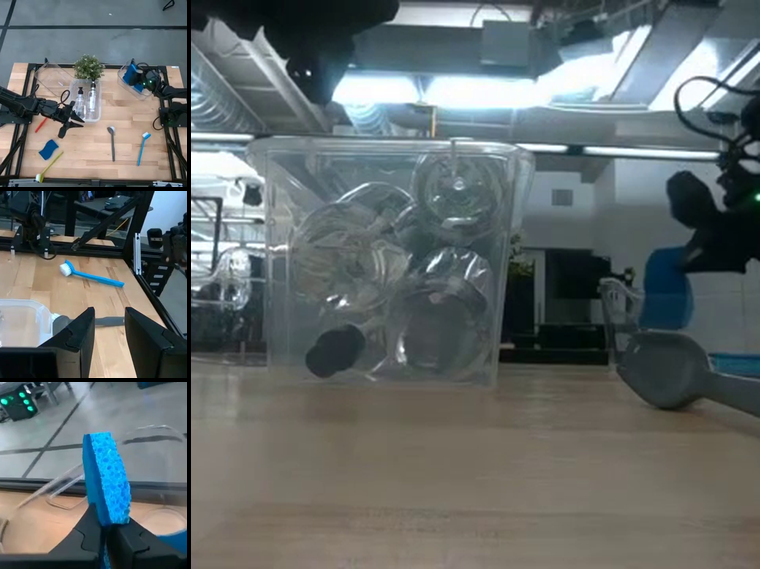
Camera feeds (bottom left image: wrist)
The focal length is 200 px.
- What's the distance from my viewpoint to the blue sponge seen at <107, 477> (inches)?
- Somewhere near 3.4 in.
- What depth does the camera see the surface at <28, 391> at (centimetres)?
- I'd estimate 280.1 cm.
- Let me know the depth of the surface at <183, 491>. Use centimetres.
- The surface at <183, 491> sits about 23.3 cm away.
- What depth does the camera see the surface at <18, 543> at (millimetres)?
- That's 283 mm.
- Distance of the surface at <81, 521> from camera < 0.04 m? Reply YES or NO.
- NO.
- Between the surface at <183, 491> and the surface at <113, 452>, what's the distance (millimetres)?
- Close to 171 mm.
